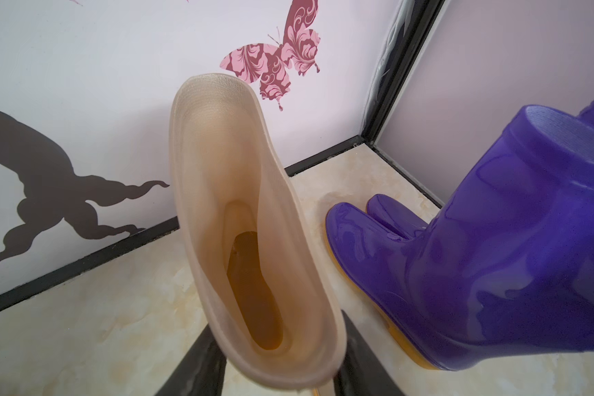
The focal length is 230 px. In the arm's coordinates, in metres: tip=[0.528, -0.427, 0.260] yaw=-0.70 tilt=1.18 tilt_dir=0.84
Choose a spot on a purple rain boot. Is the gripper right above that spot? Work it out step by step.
Purple rain boot: at (488, 287)
Going straight down, the gripper lands at: (259, 380)
Error right in the picture ≈ 0.189 m
Error up in the picture ≈ 0.050 m
Picture right, in the arm's axes = (cos(yaw), sin(yaw)) = (cos(-0.70), sin(-0.70)) = (0.765, -0.644)
Picture up, in the arm's axes = (-sin(yaw), cos(yaw)) = (0.644, 0.765)
Move = error right × picture right + error up × picture up = 0.189 × (0.765, -0.644) + 0.050 × (0.644, 0.765) = (0.177, -0.083) m
Goal = tip + move = (0.528, -0.427) + (0.177, -0.083) = (0.705, -0.510) m
Length of the move = √(0.177² + (-0.083)²) = 0.195 m
Lined up (within 0.02 m)? 0.195 ≥ 0.02, so no
